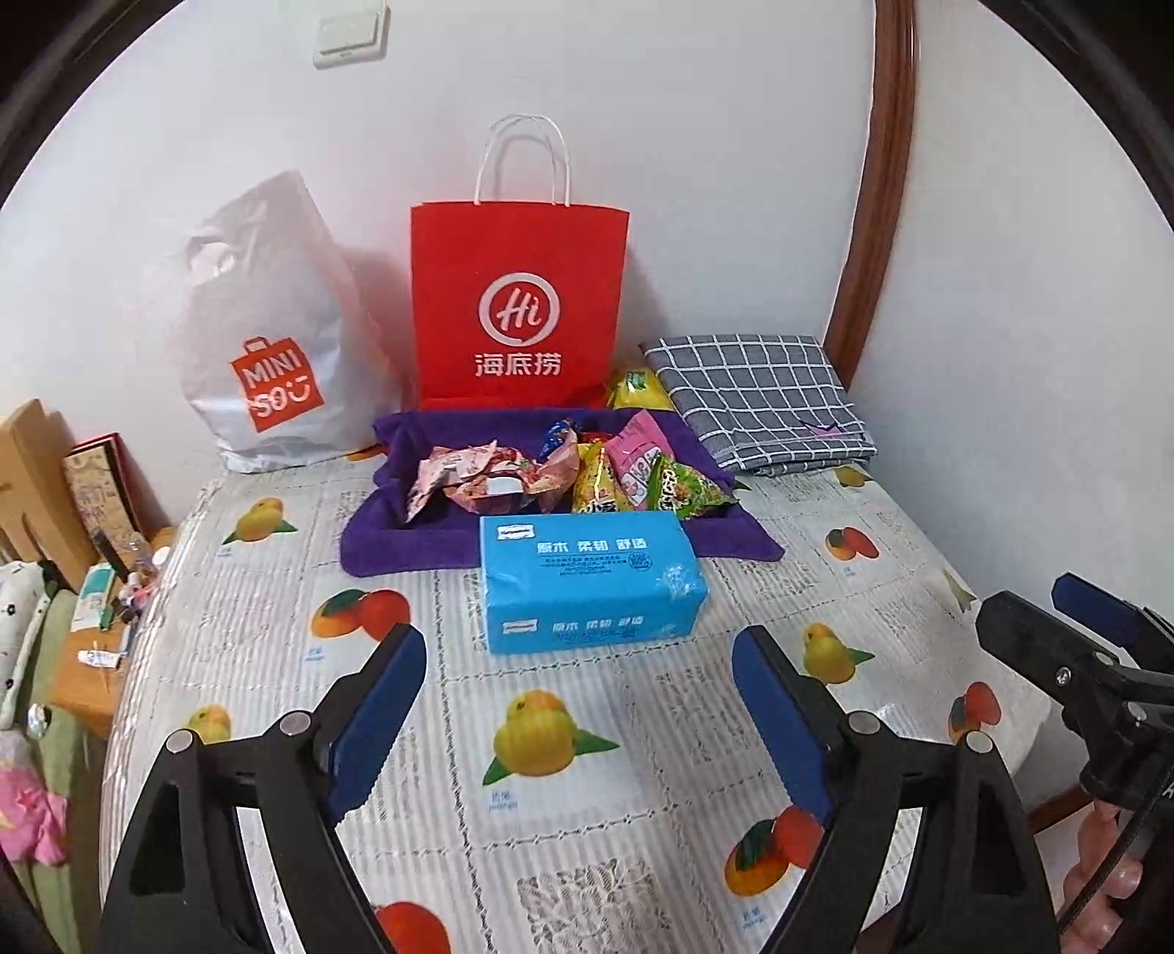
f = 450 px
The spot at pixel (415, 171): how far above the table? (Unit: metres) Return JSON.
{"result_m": 0.315}

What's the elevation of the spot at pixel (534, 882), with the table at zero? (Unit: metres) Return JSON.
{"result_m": 0.000}

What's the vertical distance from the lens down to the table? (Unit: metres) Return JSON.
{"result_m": 0.281}

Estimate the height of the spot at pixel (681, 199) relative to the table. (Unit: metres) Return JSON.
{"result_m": 0.301}

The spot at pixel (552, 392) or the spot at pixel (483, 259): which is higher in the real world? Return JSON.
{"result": "spot at pixel (483, 259)"}

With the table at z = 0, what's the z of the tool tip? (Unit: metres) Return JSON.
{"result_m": 0.171}

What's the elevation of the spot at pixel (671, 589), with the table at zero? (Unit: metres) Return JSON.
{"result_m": 0.054}

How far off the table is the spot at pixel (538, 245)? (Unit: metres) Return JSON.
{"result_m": 0.227}

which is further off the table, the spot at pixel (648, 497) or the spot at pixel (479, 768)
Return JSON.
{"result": "spot at pixel (648, 497)"}

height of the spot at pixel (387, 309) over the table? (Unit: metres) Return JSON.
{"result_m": 0.135}

